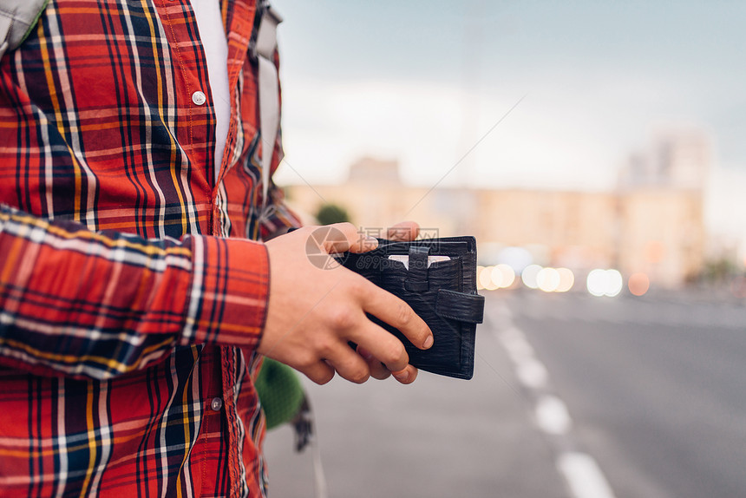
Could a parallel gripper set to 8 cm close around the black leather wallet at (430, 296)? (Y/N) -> N
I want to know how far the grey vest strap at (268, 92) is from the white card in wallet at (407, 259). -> Looks like 27.2 cm.
